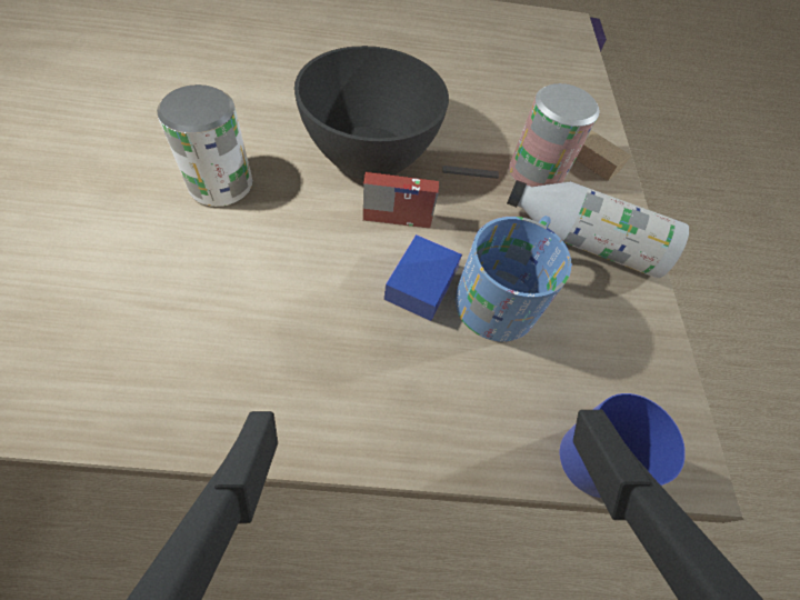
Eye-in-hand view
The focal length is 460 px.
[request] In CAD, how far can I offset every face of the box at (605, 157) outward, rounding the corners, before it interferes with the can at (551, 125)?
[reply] 3.3 cm
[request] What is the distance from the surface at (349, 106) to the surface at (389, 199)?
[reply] 18.3 cm
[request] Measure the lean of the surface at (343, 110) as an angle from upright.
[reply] 31°
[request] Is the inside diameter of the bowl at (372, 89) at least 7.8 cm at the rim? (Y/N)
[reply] Y
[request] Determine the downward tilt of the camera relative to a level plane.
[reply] 58°
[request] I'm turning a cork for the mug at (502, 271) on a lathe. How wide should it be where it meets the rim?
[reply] 8.6 cm
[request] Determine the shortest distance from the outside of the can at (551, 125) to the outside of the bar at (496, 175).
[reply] 1.5 cm
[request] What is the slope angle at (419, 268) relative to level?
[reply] 0°
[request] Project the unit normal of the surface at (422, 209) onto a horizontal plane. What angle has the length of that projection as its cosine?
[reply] 0°
